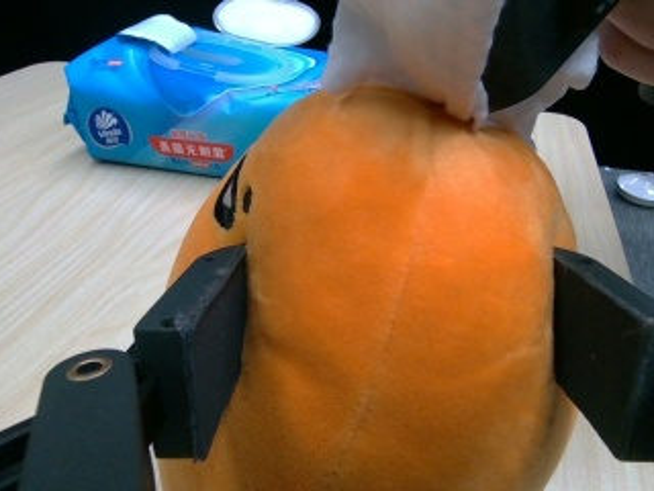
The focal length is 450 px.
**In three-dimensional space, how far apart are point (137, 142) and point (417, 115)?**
27.3 cm.

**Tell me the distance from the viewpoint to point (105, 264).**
25.1 cm.

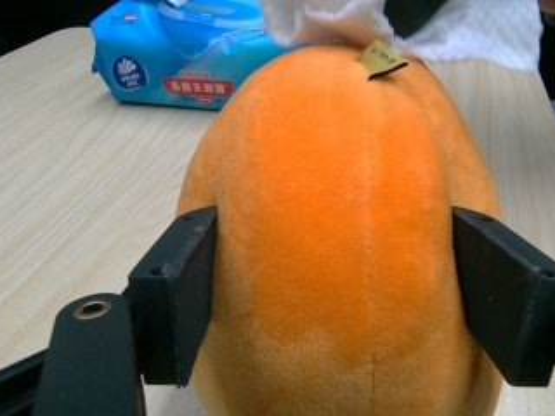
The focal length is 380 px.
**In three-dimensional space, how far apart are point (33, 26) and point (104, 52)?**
121.7 cm.

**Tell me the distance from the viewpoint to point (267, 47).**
27.4 cm.

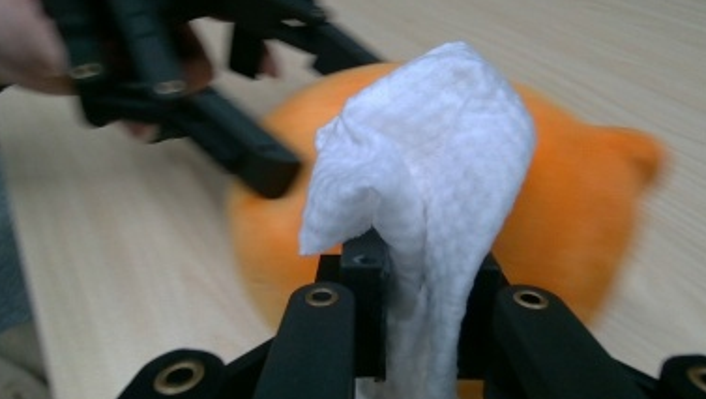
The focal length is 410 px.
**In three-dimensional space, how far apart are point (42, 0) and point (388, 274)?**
15.1 cm.

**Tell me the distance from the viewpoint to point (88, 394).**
17.6 cm.

